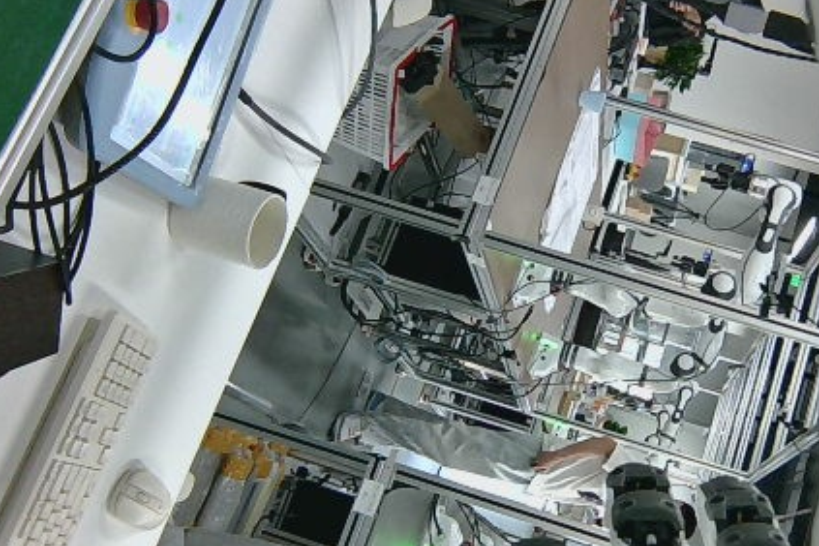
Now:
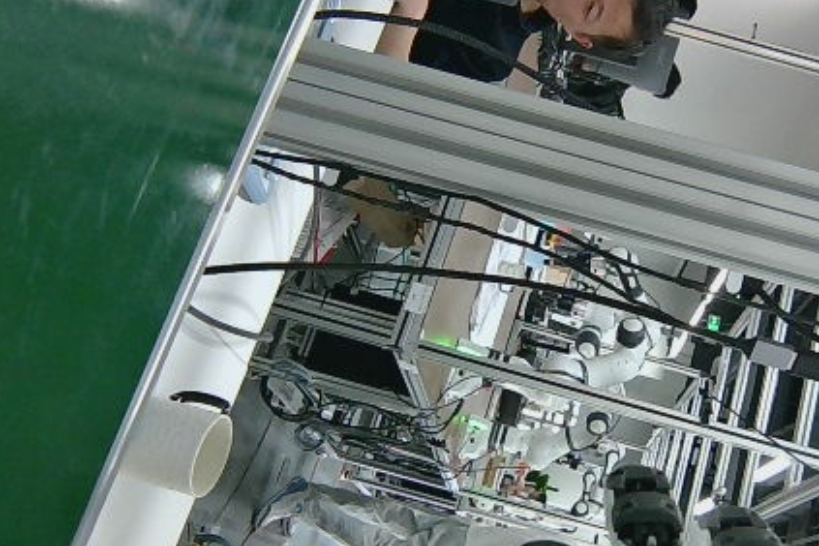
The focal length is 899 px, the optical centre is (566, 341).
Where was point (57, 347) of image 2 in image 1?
out of view
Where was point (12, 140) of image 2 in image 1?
out of view
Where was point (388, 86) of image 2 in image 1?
out of view
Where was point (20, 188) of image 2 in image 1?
out of view
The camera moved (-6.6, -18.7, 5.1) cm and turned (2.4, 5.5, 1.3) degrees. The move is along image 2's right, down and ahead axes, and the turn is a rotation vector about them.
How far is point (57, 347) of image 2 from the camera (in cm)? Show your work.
Same point in image 1: out of view, so can't triangulate
Depth by eye ≈ 24.4 cm
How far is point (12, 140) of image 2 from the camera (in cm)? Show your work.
Same point in image 1: out of view, so can't triangulate
Depth by eye ≈ 19.9 cm
